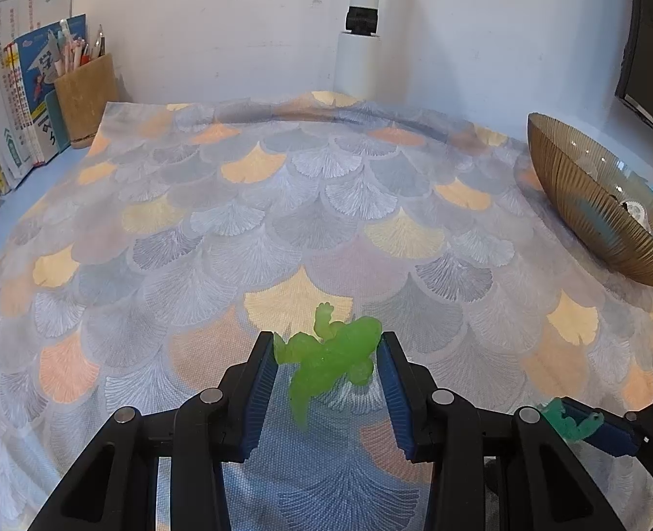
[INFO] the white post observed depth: 22 cm.
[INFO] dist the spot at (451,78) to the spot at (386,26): 11 cm.
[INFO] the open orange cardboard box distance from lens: No open orange cardboard box in view.
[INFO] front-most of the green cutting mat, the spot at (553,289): Green cutting mat not visible.
